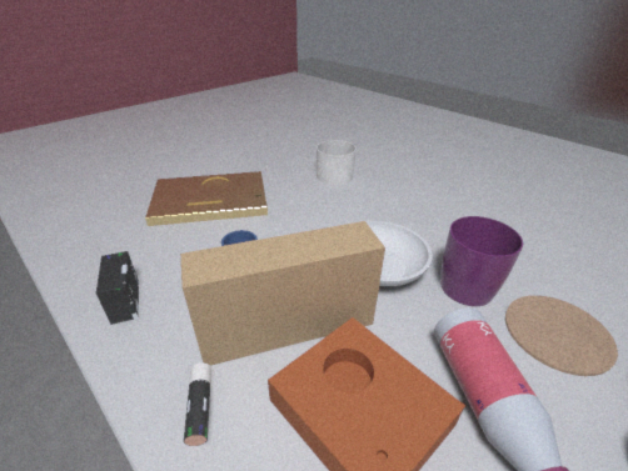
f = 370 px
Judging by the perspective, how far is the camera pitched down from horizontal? 36 degrees
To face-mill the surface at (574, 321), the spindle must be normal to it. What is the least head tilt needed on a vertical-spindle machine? 0 degrees
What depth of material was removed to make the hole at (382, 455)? 5 mm
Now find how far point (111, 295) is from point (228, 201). 240 mm
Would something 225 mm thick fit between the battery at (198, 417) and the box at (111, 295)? nope
